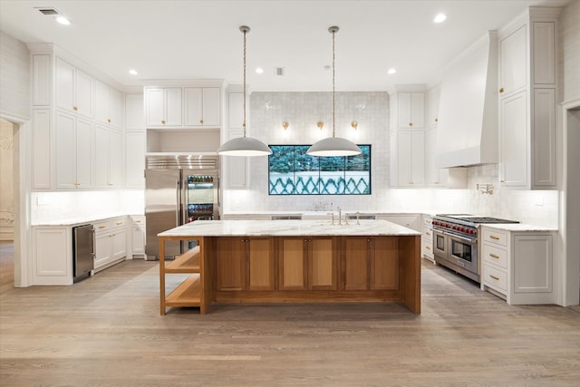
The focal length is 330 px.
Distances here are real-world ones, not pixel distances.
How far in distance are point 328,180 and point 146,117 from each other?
12.4ft

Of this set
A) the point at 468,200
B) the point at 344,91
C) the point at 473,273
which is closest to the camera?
the point at 473,273

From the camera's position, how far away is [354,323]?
10.9ft

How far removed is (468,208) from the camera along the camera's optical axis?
5680 mm

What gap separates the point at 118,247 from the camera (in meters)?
5.92

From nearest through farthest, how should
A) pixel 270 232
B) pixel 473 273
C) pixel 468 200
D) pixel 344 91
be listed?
pixel 270 232, pixel 473 273, pixel 468 200, pixel 344 91

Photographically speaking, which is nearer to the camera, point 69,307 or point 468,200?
point 69,307

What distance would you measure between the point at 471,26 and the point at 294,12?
7.51 feet

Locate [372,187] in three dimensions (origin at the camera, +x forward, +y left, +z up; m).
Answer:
(6.88, -1.72, 0.13)

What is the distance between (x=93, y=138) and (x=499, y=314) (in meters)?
6.43

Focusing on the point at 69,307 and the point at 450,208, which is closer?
the point at 69,307

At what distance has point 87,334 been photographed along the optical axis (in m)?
3.09

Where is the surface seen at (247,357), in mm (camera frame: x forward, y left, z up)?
(2670, 344, -1339)

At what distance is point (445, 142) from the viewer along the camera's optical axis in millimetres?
5363

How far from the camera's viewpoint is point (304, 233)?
3.56 meters

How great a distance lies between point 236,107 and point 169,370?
491 centimetres

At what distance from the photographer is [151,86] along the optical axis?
609 cm

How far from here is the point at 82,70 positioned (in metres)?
5.36

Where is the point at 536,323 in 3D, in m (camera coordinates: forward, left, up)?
(3.29, -2.49, -1.31)

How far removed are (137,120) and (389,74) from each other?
4.95 m

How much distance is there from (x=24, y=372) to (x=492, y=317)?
4.26m

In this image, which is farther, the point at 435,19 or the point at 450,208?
the point at 450,208

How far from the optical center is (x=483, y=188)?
5242 mm
